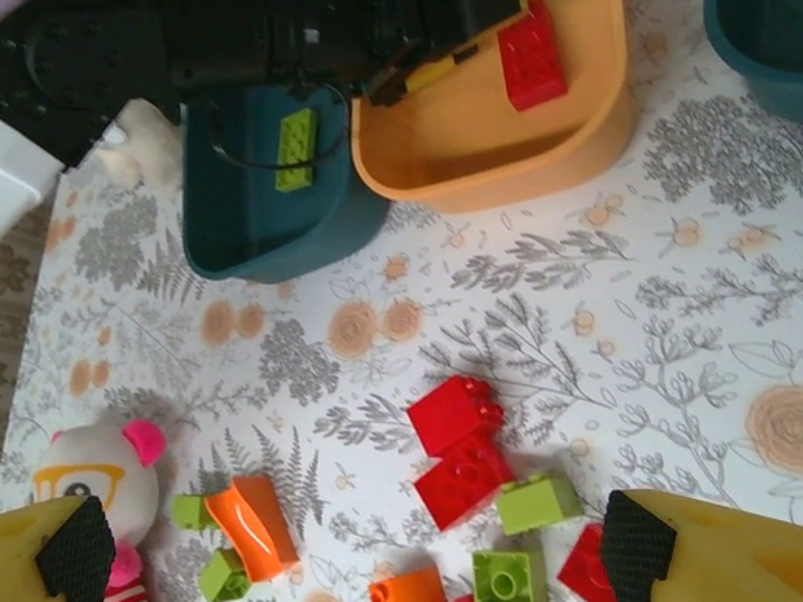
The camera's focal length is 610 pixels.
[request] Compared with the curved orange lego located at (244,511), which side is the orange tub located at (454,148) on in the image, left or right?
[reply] right
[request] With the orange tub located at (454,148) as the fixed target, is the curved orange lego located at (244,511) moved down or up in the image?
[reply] up
